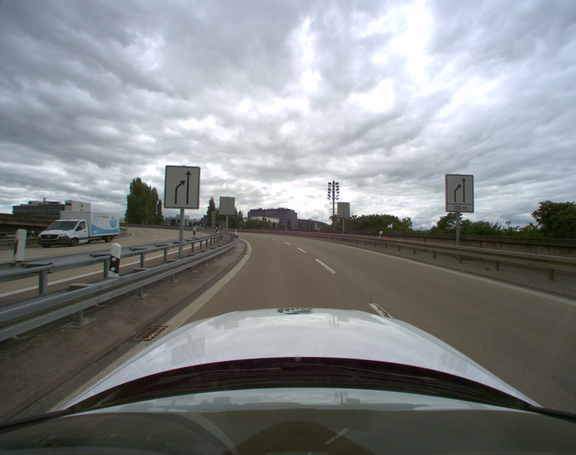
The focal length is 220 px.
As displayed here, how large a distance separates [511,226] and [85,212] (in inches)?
2720

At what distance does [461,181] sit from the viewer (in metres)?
9.10

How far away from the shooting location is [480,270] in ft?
21.3

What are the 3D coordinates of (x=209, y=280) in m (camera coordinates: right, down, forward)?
(-2.49, 1.60, 6.48)

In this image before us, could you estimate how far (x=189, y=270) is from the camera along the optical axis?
7.43 metres

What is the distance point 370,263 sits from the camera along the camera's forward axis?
8.62 m

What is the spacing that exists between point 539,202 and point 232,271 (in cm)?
6607

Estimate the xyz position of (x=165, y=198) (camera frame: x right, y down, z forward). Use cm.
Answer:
(-472, -102, 805)

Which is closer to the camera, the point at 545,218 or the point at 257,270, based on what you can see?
the point at 257,270

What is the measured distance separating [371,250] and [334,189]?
43399 mm

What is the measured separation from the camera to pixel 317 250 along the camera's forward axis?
45.4ft

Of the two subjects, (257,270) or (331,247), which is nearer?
(257,270)

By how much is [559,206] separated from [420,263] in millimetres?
58231

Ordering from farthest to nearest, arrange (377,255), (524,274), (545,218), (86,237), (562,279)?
(545,218) > (86,237) > (377,255) > (524,274) > (562,279)

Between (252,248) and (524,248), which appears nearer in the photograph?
(524,248)

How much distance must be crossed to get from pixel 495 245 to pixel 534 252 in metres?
2.65

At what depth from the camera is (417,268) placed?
7.37 m

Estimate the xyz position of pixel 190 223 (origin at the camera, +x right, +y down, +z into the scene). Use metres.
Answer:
(-27.95, -0.64, 59.07)

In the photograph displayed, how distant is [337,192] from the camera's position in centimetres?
5454

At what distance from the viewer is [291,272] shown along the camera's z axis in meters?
7.47

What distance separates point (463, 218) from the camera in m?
48.4

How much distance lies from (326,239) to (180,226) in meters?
49.0

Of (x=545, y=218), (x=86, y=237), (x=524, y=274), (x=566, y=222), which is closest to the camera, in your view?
(x=524, y=274)
